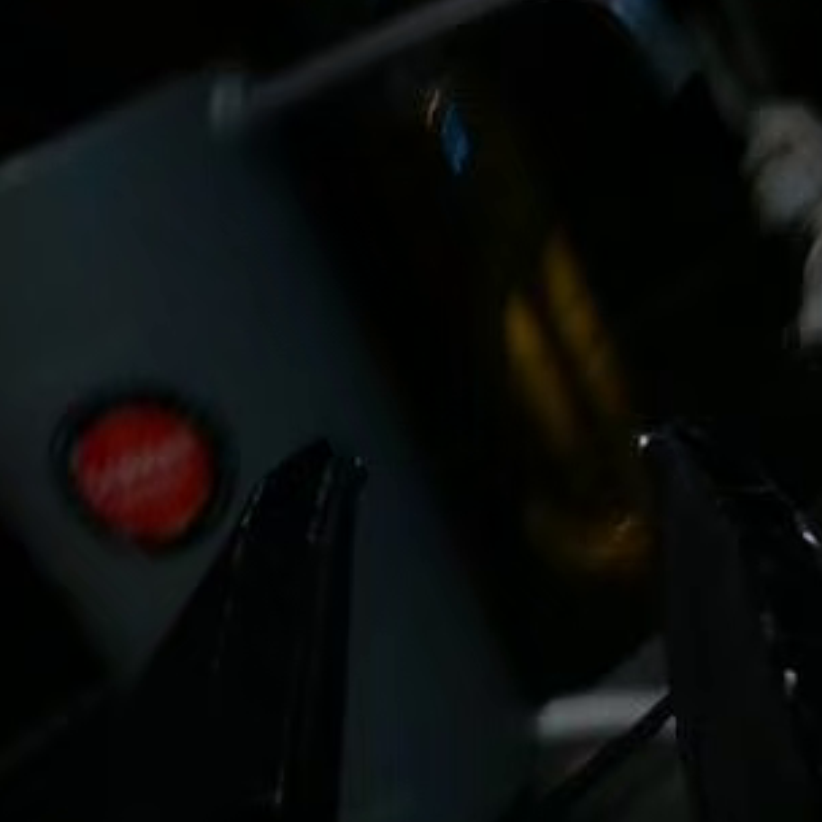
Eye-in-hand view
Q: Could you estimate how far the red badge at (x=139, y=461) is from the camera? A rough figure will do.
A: 26cm
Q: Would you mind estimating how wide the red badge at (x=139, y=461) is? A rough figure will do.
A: 3cm
